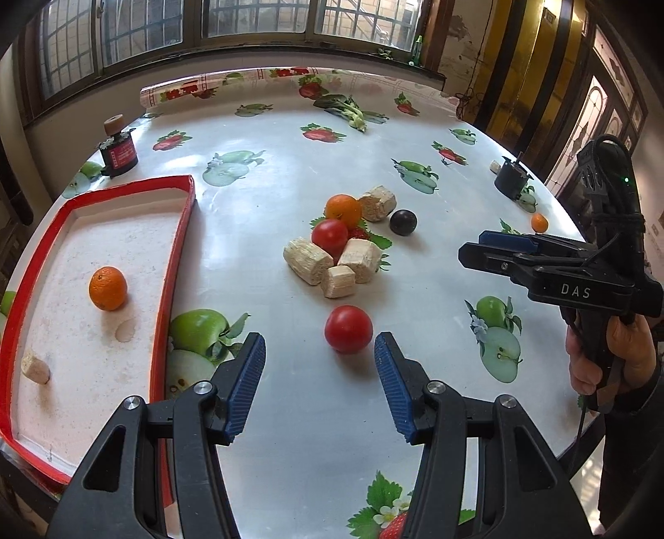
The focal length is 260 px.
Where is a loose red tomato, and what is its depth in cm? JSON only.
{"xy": [348, 329], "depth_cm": 16.1}
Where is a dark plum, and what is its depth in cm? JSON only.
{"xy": [402, 222], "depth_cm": 24.7}
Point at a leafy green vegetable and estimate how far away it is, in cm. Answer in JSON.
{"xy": [348, 110], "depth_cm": 44.7}
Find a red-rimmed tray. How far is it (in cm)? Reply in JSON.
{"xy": [172, 264], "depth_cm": 17.5}
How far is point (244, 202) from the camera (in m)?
0.26
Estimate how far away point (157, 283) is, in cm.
18.7
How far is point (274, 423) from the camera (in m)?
0.14
